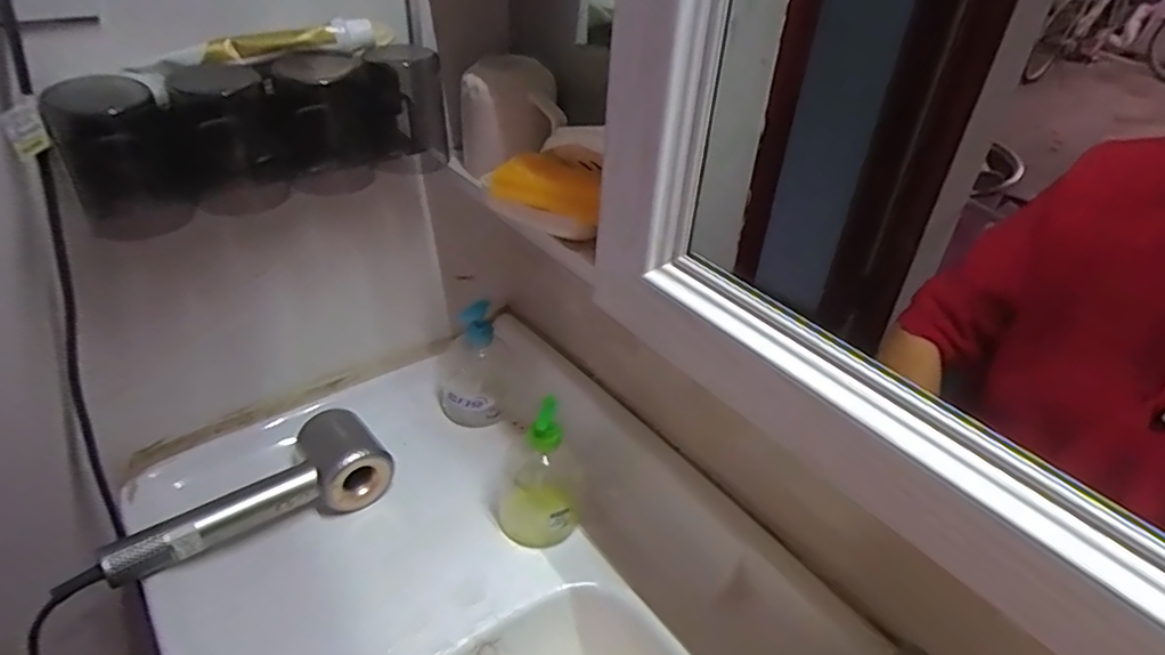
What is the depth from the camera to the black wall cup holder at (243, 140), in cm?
54.0
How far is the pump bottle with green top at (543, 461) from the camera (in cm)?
64.4
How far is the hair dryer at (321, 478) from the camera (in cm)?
65.1
